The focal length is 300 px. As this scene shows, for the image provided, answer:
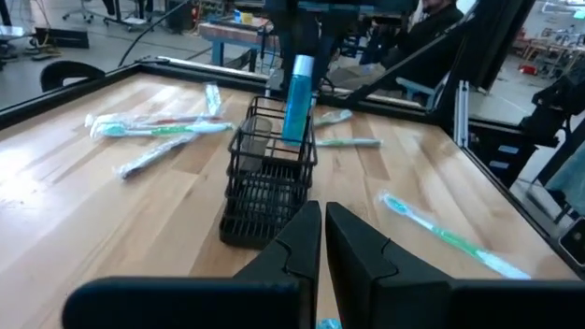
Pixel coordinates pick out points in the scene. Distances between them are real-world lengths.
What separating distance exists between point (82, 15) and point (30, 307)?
220.88 inches

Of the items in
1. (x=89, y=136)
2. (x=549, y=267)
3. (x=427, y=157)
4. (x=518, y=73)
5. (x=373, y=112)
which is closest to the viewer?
(x=549, y=267)

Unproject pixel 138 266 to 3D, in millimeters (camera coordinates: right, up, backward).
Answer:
(-129, -86, -252)

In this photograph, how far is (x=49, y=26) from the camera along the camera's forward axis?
3392 millimetres

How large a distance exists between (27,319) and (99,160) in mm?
214

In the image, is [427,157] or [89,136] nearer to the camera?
[89,136]

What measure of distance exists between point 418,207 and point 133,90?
0.566 meters

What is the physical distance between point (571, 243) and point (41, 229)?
21.75 inches

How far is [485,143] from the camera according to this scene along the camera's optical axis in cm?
74.0

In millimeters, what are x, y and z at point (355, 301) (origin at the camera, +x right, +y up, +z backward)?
(15, -32, -71)

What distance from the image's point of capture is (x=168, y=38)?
4.183 meters

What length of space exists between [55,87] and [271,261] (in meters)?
0.652

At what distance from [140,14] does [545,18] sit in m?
5.217

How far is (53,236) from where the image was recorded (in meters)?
0.267

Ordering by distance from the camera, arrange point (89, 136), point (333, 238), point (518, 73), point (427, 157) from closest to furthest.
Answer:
point (333, 238) < point (89, 136) < point (427, 157) < point (518, 73)

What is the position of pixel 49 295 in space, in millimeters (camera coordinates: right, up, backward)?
(-178, -97, -220)

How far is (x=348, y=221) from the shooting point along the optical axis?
0.282ft

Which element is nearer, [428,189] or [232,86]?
[428,189]

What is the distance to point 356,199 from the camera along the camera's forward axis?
1.279 feet

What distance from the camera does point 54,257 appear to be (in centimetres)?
24.8

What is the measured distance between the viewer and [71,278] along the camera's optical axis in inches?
9.24

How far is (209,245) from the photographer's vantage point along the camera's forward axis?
0.285 m

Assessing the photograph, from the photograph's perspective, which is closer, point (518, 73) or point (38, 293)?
point (38, 293)
